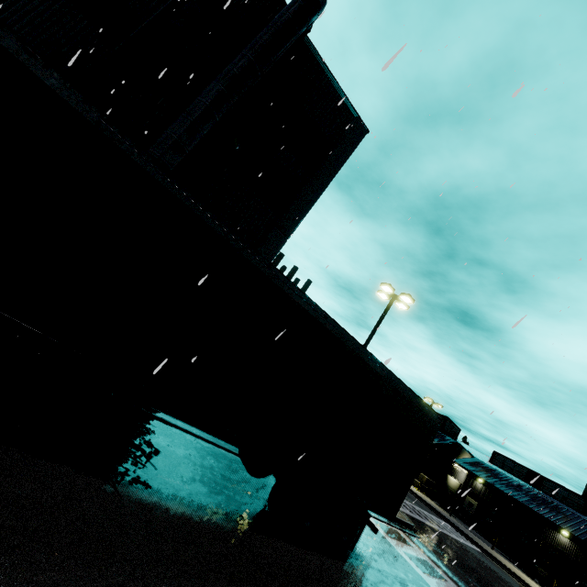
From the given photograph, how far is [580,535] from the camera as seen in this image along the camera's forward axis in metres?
29.5

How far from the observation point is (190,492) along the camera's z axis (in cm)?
519

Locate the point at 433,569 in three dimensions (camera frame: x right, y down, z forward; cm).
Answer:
(494, 974, 1037)

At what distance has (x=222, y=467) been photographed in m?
6.97

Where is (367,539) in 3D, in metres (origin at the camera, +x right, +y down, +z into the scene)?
(2.21, 7.37, 8.79)

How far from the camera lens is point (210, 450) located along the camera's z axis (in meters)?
7.40

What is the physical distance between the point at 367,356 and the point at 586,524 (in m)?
46.5

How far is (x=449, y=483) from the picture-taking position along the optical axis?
4128 cm

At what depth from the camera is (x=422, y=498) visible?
27891 millimetres

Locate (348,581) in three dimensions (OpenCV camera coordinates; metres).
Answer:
(1.10, 5.77, 5.89)

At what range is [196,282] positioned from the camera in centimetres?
461

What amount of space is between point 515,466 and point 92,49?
60.2 meters

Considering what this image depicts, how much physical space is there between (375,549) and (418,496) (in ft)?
82.2

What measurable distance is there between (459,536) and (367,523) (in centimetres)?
2264

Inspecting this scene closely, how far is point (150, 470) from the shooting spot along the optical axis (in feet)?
16.5

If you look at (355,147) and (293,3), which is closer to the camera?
(293,3)

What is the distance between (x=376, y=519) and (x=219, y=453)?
8027 millimetres

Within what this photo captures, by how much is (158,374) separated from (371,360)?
14.1 ft

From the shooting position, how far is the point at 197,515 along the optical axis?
474 centimetres
